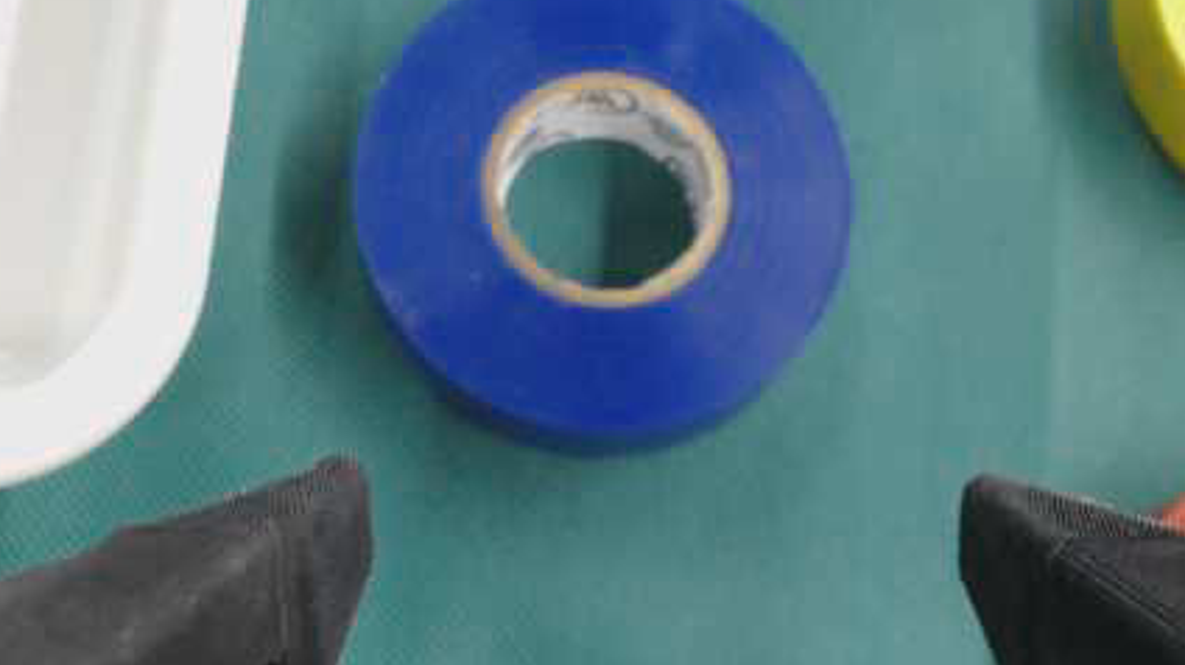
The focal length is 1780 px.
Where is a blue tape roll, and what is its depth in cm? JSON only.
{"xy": [554, 54], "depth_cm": 26.9}
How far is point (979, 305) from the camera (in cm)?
28.8
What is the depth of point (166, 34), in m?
0.235
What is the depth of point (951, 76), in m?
0.296
